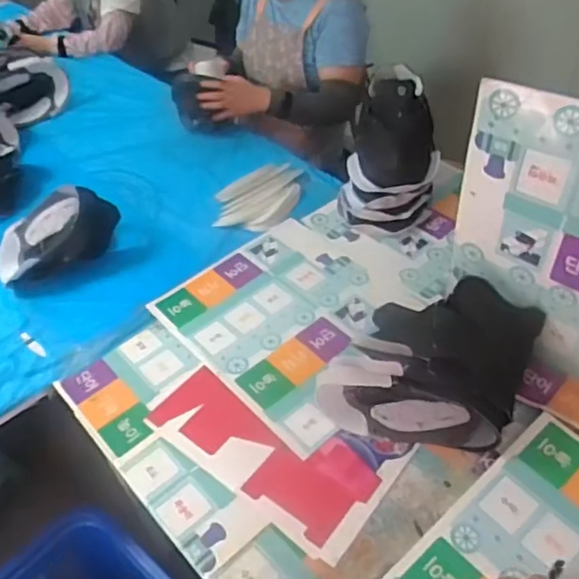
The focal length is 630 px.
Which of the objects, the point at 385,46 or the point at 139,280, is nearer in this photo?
the point at 139,280

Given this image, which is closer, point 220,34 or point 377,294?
point 377,294

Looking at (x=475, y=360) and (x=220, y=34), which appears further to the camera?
(x=220, y=34)

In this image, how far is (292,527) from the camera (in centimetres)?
92.1

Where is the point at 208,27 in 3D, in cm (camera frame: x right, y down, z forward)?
(-35.1, -113.8, 271.7)

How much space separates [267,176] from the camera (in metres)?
1.542

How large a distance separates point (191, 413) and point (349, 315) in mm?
354

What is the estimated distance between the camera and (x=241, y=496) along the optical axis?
0.961 metres

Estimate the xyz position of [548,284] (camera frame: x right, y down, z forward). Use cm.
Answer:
(38.7, -0.7, 94.3)

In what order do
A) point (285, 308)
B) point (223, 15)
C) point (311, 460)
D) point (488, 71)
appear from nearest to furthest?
point (311, 460) < point (285, 308) < point (488, 71) < point (223, 15)

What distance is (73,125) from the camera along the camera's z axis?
179.8 centimetres

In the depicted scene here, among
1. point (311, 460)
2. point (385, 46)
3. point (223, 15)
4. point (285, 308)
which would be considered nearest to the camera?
point (311, 460)

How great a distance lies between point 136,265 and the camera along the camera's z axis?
134.9 cm

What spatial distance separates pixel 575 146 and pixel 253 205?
0.804m

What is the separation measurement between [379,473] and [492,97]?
1.872ft

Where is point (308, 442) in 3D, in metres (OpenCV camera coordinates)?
(0.031, 0.247, 1.018)

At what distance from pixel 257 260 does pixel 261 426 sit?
402 millimetres

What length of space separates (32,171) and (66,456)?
956 millimetres

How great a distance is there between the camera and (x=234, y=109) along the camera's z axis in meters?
1.647

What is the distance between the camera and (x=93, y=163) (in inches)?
64.79

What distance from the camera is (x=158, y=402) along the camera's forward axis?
109.0 centimetres

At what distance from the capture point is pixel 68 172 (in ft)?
5.311

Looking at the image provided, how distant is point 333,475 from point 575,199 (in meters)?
0.528
